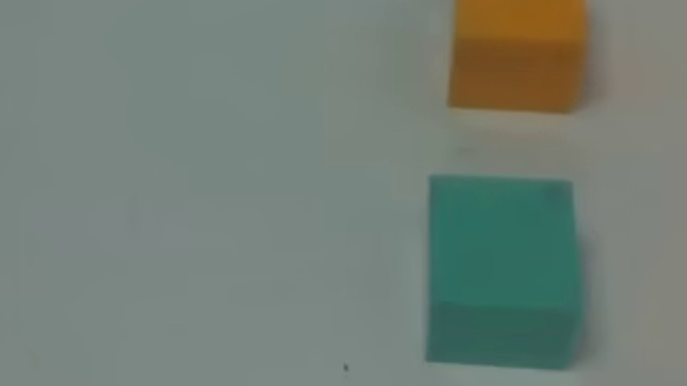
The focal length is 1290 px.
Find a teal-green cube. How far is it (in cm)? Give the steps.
Pixel: (507, 281)
Edges: (505, 365), (507, 178)
Apparent size = √((507 - 505)² + (365 - 178)²) = 187 px
True size ≈ 5.4 cm
Depth = focal length × true size / apparent size = 1290 × 5.4 / 187 = 37.3 cm
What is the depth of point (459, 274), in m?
0.358
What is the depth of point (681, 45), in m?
0.445
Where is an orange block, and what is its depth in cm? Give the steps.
Pixel: (520, 30)
Edges: (455, 24), (586, 31)
Apparent size = √((586 - 455)² + (31 - 24)²) = 131 px
True size ≈ 4.0 cm
Depth = focal length × true size / apparent size = 1290 × 4.0 / 131 = 39.4 cm
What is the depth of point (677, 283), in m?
0.389
